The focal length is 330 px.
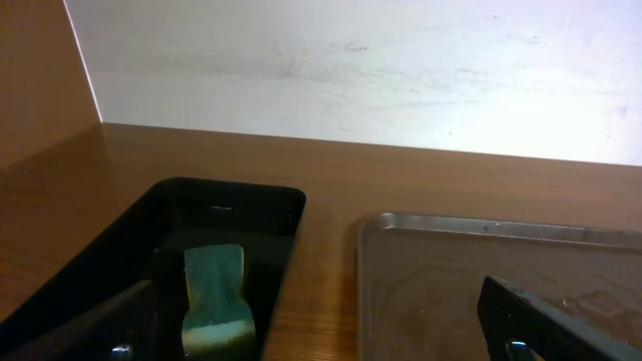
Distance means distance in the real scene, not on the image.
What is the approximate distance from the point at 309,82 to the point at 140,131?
1.156 feet

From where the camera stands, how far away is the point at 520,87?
0.55 meters

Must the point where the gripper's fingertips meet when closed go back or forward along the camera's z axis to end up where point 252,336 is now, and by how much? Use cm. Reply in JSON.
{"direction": "forward", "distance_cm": 15.7}

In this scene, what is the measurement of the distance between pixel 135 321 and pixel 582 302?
0.38 meters

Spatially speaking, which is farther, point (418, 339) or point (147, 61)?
point (147, 61)

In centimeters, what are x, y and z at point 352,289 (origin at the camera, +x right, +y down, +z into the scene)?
(2.9, 10.6, 31.8)

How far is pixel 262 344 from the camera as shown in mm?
254

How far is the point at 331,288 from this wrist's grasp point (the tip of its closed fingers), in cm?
23.4

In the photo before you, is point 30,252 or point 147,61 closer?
point 30,252

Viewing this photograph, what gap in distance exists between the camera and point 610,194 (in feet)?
1.61

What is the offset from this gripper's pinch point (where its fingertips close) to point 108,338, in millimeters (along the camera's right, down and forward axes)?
(-48, 2, -22)

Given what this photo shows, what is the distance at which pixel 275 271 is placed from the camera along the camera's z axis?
33.7 centimetres

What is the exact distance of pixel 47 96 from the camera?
566 millimetres

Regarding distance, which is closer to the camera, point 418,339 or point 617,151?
point 418,339

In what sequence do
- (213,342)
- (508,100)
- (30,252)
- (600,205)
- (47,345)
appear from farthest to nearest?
(508,100) → (600,205) → (30,252) → (213,342) → (47,345)

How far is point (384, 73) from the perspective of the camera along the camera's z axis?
56.4 centimetres

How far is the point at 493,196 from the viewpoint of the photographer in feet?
1.56

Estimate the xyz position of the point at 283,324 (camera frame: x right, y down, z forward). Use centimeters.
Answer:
(-3.4, 12.4, 28.2)

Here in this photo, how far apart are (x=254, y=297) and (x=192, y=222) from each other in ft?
0.50

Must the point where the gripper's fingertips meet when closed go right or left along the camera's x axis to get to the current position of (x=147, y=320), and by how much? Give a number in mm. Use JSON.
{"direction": "left", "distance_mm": 47}

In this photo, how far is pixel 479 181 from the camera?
0.52m

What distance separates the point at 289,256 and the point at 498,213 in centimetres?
29.2

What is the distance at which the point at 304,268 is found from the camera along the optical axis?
0.34 m

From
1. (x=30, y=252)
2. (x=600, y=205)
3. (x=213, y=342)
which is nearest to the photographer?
(x=213, y=342)

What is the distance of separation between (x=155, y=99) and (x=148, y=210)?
1.189 ft

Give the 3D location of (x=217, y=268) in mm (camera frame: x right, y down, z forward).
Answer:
(-95, 78, 293)

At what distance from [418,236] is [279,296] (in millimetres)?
185
